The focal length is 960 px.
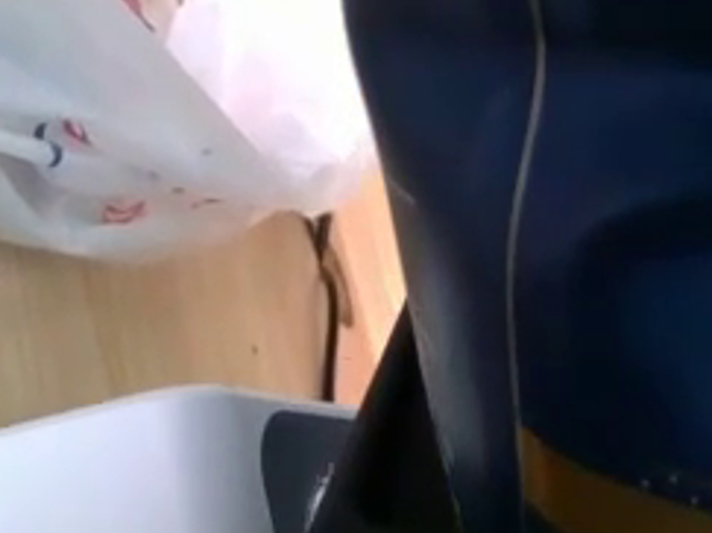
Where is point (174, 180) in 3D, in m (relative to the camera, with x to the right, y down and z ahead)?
(-0.038, -0.018, 0.217)

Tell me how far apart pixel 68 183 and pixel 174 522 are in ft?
0.283

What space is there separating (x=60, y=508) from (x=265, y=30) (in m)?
0.215

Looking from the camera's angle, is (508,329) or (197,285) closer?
(508,329)

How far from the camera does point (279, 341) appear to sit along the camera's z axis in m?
0.348

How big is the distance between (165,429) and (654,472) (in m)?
0.087

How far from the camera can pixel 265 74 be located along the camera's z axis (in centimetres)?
30.2

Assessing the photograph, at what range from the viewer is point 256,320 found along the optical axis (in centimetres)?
33.1

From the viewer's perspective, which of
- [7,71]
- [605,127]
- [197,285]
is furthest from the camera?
[197,285]

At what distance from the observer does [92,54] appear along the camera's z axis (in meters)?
0.194

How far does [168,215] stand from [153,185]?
0.042ft

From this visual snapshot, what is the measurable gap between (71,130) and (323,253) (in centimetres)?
26.1

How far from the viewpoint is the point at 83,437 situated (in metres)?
0.133

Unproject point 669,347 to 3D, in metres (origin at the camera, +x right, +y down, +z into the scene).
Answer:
(0.018, 0.005, 0.053)

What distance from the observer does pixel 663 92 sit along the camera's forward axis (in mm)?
47

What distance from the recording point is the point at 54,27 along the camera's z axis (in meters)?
0.186

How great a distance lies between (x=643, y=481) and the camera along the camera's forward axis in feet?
0.191

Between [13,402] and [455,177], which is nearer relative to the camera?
[455,177]

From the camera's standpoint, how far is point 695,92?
0.046 m

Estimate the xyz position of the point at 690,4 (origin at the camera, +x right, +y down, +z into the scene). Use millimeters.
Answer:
(16, -13, 45)

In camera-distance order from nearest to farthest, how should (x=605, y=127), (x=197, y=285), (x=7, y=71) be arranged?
(x=605, y=127) < (x=7, y=71) < (x=197, y=285)

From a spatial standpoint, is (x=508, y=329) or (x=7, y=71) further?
(x=7, y=71)
